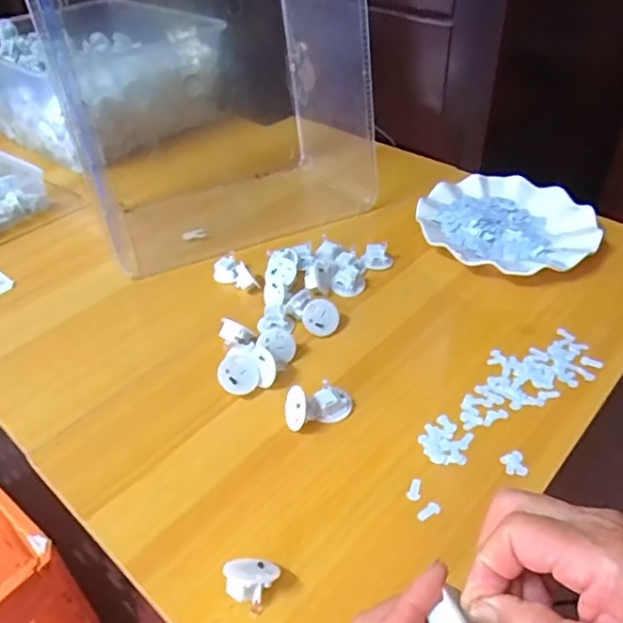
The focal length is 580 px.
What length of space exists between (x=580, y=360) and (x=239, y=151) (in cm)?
57.7

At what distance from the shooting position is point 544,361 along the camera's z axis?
485 mm

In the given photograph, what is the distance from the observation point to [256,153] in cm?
84.7

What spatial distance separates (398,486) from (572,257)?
313mm

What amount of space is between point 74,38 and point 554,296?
3.047 feet

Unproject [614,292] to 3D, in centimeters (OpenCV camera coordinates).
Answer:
(29.3, -1.9, 55.8)

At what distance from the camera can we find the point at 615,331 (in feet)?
1.679

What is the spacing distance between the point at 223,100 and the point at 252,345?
43.9cm

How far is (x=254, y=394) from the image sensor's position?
1.539 ft

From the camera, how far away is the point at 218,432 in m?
0.440

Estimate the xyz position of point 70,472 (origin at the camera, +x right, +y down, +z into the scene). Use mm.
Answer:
(-172, 115, 412)

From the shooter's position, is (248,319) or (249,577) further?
(248,319)

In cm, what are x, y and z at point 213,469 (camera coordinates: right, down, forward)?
(-7.1, 11.4, 41.6)

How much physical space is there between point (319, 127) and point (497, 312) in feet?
1.438

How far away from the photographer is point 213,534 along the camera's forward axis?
0.380 m

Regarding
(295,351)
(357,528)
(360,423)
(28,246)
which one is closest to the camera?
(357,528)

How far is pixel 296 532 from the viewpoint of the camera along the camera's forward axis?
14.93 inches

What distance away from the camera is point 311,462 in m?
0.419

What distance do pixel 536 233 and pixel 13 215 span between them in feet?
1.971

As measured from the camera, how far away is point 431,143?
81.2 cm

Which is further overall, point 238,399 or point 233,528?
point 238,399

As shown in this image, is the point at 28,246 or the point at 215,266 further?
the point at 28,246

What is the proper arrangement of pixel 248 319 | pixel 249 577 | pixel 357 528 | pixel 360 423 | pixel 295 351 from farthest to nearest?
1. pixel 248 319
2. pixel 295 351
3. pixel 360 423
4. pixel 357 528
5. pixel 249 577
